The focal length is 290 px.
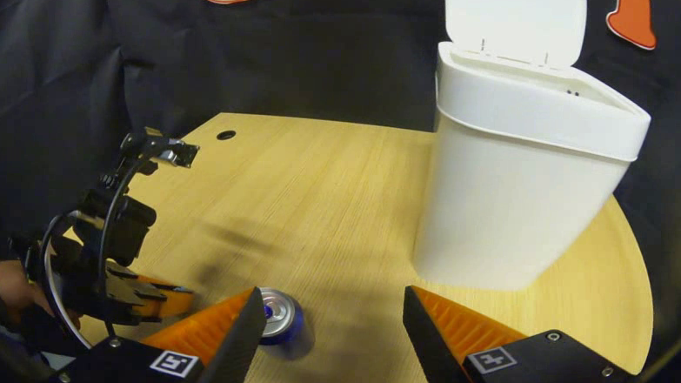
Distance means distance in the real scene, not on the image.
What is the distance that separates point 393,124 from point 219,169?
1.253 feet

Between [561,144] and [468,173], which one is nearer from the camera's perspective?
[561,144]

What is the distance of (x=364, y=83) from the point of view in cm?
52.9

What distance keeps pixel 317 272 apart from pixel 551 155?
28.0 centimetres

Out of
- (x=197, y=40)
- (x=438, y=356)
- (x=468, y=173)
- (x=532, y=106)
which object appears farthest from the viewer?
(x=197, y=40)

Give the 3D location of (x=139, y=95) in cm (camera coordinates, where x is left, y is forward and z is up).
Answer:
(58.5, 60.6, 30.9)

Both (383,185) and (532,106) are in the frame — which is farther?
(383,185)

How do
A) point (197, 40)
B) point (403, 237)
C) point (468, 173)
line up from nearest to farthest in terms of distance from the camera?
point (468, 173), point (403, 237), point (197, 40)

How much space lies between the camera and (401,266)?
32.3cm

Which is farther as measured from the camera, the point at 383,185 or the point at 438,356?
the point at 383,185

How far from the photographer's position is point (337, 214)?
0.399 m

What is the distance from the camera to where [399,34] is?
0.419 metres

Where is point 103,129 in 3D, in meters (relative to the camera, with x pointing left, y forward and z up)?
(0.662, 0.544, 0.185)

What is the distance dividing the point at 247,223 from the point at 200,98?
528 mm

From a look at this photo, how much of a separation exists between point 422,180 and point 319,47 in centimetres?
35.7

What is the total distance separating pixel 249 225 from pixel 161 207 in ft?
0.601

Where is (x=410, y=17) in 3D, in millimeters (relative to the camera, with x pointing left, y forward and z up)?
(-126, 383, 338)

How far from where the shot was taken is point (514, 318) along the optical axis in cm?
25.4

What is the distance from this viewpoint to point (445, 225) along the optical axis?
234mm

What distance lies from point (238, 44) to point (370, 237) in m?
0.545

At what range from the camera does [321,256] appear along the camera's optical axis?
0.341m

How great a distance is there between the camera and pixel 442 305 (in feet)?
0.405

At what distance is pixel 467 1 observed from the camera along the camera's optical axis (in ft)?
0.795
